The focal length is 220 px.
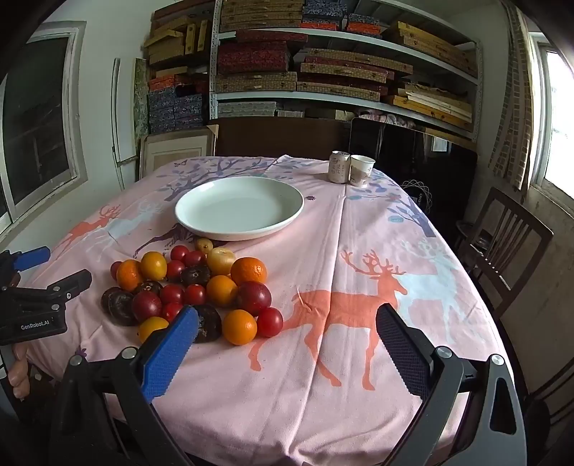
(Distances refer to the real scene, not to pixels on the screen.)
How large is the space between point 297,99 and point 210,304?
57.57 inches

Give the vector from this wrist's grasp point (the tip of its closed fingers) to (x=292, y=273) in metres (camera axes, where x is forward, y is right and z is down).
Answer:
(0.178, 0.004, 0.004)

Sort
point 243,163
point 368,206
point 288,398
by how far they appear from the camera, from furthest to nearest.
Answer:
1. point 243,163
2. point 368,206
3. point 288,398

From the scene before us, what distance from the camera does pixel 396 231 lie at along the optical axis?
0.41 meters

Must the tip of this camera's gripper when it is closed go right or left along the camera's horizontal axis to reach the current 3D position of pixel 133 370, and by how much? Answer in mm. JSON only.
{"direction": "left", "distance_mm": 56}

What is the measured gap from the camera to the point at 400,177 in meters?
1.24

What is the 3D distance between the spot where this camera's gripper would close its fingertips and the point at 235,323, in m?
0.10

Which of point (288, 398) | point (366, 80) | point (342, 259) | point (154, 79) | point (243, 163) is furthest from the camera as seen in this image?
point (154, 79)

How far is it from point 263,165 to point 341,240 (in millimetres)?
479

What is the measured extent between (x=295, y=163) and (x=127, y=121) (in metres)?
1.42

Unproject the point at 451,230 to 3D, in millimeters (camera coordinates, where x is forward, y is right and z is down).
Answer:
(1321, 1216, -104)

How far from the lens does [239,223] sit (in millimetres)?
407

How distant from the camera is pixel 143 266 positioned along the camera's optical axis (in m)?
0.24

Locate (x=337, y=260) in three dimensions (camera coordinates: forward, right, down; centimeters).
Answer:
(33.5, 7.5, 2.5)

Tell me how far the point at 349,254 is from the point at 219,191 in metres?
0.33

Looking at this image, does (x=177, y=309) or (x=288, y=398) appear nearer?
(x=288, y=398)

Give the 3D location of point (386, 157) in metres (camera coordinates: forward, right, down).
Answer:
(1.190, 0.601, -0.538)

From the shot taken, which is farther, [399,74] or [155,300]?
[399,74]

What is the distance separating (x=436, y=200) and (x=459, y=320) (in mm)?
1356

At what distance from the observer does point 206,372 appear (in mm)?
173

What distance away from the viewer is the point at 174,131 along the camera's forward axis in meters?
1.29

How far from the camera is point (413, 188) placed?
1253 mm

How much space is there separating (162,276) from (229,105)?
4.670 ft

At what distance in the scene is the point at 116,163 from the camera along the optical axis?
1.16 m

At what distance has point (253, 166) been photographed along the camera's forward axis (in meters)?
0.72

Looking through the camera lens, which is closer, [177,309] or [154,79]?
[177,309]

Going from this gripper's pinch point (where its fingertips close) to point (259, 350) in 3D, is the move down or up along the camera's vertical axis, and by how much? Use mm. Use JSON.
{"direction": "down", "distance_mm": 70}
